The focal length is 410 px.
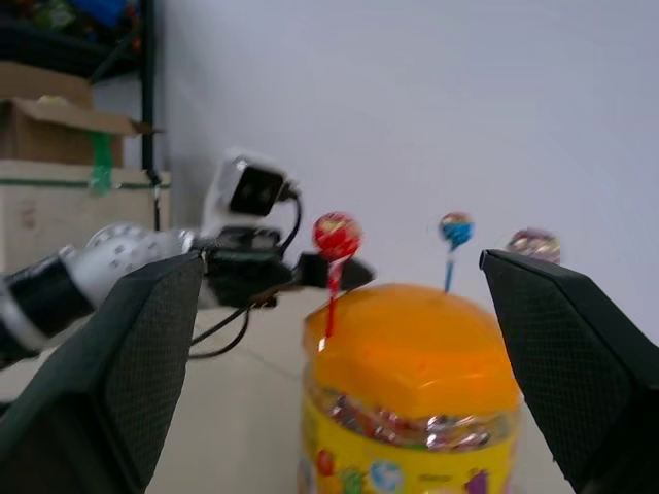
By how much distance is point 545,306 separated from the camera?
0.07m

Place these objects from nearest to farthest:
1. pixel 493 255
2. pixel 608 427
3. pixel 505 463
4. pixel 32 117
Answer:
pixel 608 427 → pixel 493 255 → pixel 505 463 → pixel 32 117

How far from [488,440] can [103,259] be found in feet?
0.90

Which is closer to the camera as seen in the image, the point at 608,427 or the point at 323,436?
the point at 608,427

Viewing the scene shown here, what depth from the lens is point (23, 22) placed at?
1.00m

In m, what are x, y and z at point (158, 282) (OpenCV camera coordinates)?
(-0.031, 0.007, 0.075)

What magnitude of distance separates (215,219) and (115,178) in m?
0.81

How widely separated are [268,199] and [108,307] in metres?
0.24

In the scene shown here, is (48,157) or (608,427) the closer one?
(608,427)

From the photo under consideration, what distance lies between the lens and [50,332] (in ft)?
0.94

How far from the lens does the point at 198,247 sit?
296 mm

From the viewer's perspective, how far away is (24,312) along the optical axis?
0.899ft

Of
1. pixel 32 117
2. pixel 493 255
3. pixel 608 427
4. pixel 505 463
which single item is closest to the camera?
pixel 608 427

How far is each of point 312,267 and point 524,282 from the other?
17.9 centimetres

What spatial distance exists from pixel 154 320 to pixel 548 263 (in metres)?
0.08

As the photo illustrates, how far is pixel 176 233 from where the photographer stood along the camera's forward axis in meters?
0.33

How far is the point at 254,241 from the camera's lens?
0.29 m

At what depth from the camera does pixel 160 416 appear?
7.2 cm

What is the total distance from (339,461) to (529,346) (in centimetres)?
19.9

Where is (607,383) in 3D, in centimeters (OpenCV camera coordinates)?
(4.2, 2.1, 6.0)

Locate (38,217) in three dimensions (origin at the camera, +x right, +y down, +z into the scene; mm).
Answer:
(-619, -63, 871)

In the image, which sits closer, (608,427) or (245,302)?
(608,427)

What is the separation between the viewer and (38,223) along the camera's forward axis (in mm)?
872
